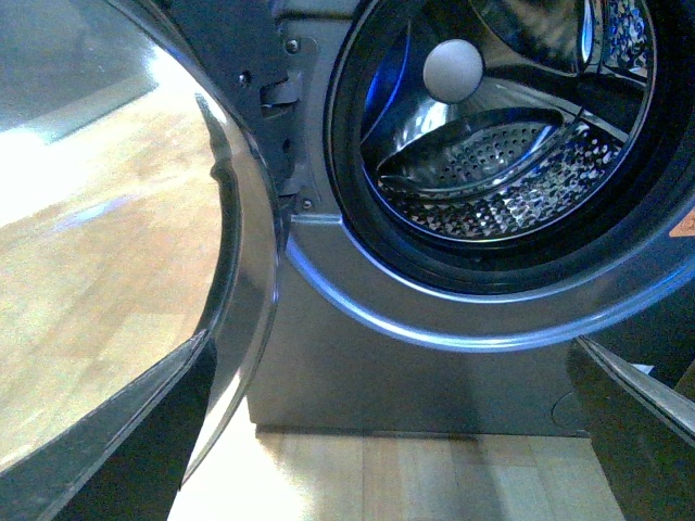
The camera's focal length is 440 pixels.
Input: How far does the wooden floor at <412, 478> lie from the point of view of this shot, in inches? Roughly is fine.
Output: From where the picture was taken, the wooden floor at <412, 478> is about 25 in away.
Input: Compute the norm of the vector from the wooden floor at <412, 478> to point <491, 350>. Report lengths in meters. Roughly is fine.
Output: Measured point to point, the wooden floor at <412, 478> and point <491, 350> are 0.23 m apart.
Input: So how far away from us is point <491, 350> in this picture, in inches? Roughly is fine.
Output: Relative to the camera, point <491, 350> sits at a depth of 22 in.
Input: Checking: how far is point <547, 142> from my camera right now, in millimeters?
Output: Looking through the camera, point <547, 142> is about 812 mm away.
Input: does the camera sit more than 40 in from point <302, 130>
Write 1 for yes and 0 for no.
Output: 0
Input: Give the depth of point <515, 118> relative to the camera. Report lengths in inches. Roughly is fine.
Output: The estimated depth of point <515, 118> from the camera is 33 in.
